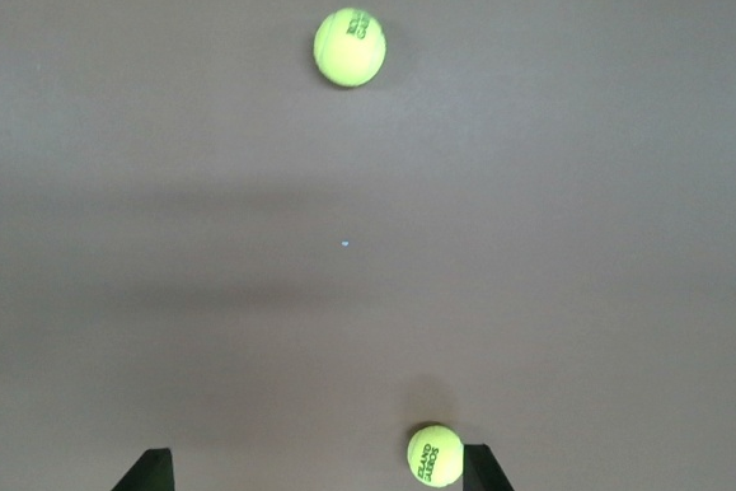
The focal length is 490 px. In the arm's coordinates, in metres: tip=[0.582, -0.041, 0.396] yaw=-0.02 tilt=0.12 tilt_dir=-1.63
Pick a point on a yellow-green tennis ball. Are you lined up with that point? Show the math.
Yellow-green tennis ball: pixel (350, 40)
Going straight down, the gripper lands at: (339, 242)
Offset right in the image ≈ 0.014 m
Offset up in the image ≈ 0.199 m
Image right, in the arm's axes = (cos(yaw), sin(yaw)) = (cos(-0.02), sin(-0.02)) = (1.000, -0.020)
Image up, in the arm's axes = (-sin(yaw), cos(yaw)) = (0.020, 1.000)
Move = offset right × image right + offset up × image up = 0.014 × (1.000, -0.020) + 0.199 × (0.020, 1.000) = (0.018, 0.199) m
Goal = tip + move = (0.582, -0.041) + (0.018, 0.199) = (0.600, 0.158) m
Distance to move = √(0.018² + 0.199²) = 0.200 m
Lined up (within 0.02 m)? 0.200 ≥ 0.02, so no
